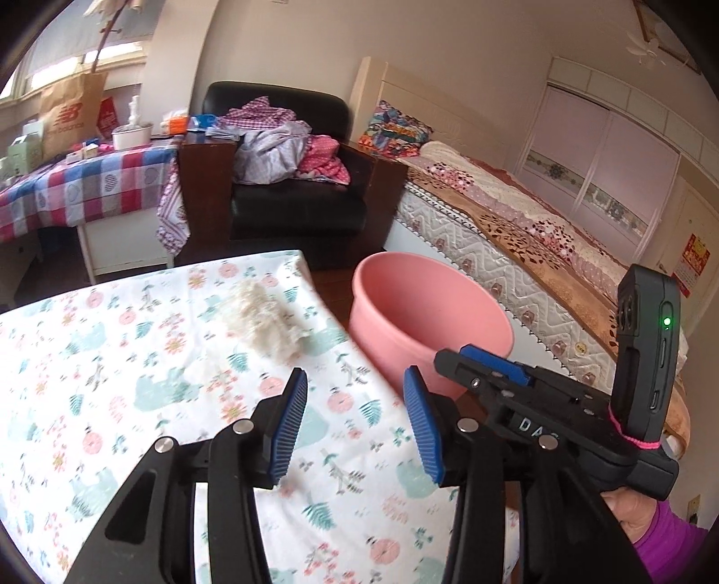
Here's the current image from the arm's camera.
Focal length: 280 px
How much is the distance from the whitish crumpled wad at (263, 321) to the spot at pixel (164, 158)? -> 0.792 metres
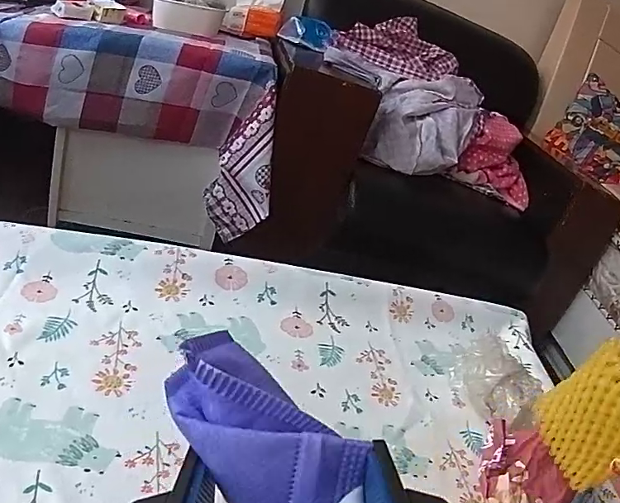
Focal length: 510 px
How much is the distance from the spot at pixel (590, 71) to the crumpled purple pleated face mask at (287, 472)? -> 1.889 metres
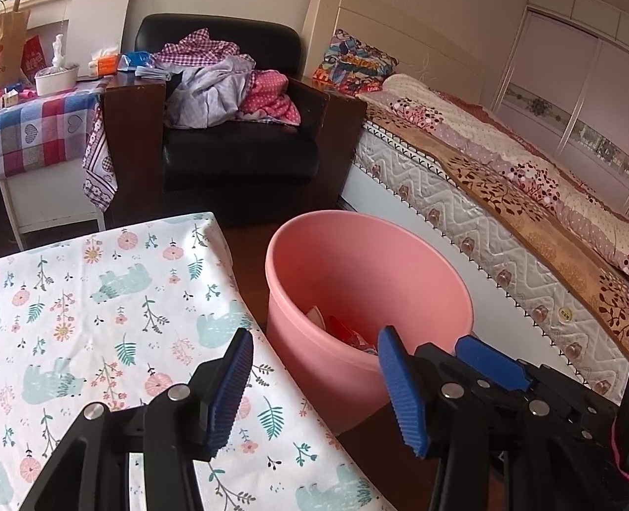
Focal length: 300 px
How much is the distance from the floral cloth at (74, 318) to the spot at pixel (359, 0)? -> 1.851 metres
